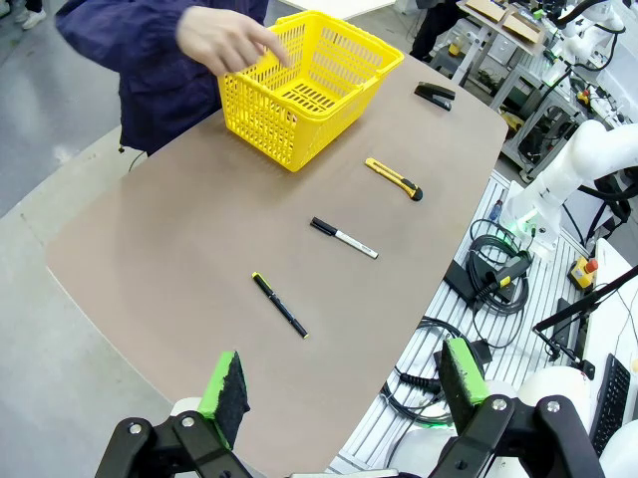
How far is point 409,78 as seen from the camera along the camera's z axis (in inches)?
39.81

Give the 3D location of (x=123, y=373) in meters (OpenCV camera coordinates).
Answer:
(-0.738, 0.503, 1.169)

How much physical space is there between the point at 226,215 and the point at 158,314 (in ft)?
0.699

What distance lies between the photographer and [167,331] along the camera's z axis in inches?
19.92

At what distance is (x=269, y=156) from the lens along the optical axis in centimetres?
71.4

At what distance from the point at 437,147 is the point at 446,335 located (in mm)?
461

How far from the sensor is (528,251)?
0.898 m

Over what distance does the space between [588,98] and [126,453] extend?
2686 mm

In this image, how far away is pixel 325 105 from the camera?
0.831m

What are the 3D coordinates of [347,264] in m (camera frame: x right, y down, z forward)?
(0.053, 0.040, 0.636)

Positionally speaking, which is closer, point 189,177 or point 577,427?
point 577,427

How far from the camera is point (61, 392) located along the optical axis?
1.052 meters

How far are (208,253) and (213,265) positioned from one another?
24mm

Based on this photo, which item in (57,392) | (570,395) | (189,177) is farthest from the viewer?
(57,392)

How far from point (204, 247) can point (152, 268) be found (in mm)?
97

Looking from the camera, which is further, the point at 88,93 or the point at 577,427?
the point at 88,93

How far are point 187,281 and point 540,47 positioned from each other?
8.404 ft

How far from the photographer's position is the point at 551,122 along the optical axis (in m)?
2.360

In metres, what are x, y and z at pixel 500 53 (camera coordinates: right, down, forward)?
(1.982, -2.036, 3.173)

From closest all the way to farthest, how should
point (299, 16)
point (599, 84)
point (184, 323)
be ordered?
point (184, 323), point (299, 16), point (599, 84)

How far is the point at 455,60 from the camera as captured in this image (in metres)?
2.233

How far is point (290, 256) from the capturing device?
0.618 meters

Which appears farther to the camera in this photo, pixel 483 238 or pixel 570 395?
pixel 483 238
